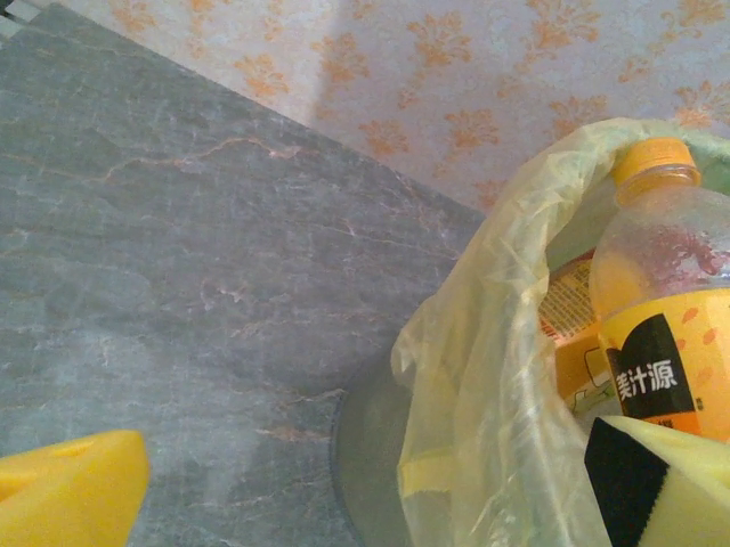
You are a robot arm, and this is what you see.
Is the orange bottle seen at [667, 308] less than 7 centimeters from where the fingers end?
=> no
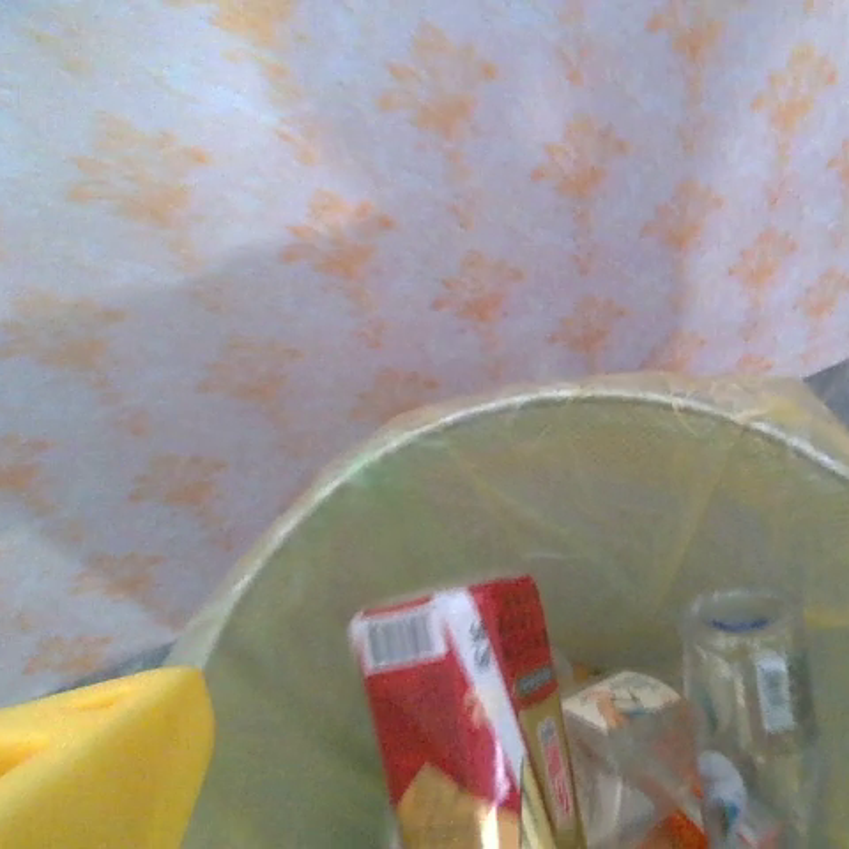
Is the bin seen at [673, 404] less than 30 centimeters from where the fingers end?
=> yes
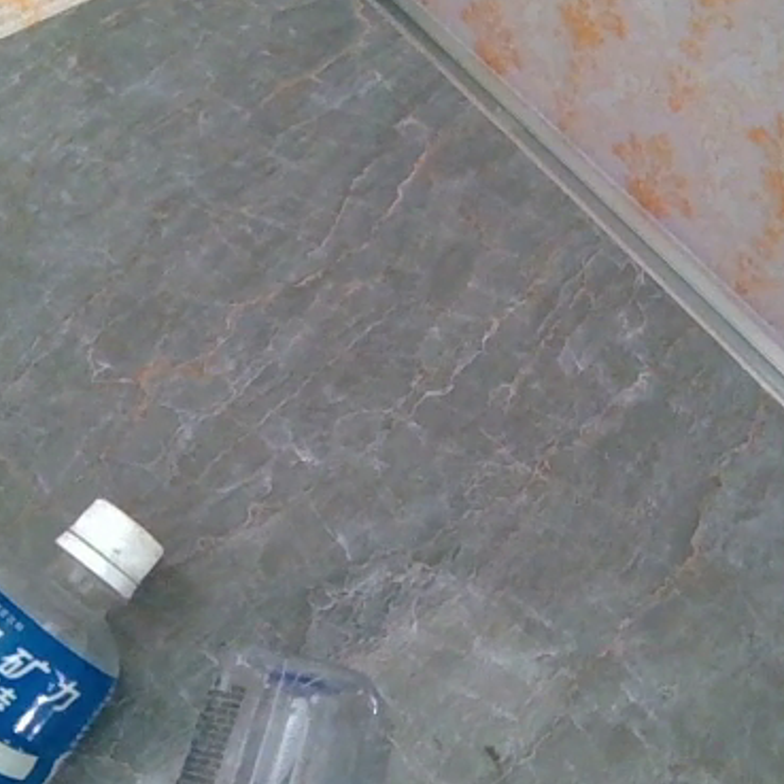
Is the Chinese-lettered bottle seen at [15, 651] less than 10 centimeters from where the fingers end?
=> no
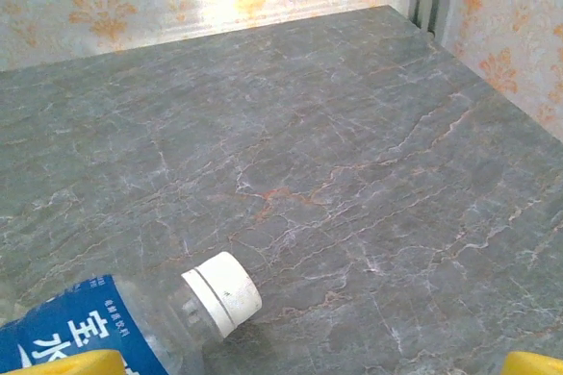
Is the blue-labelled bottle seen at [144, 347] less than 4 centimeters from where the fingers end?
=> no
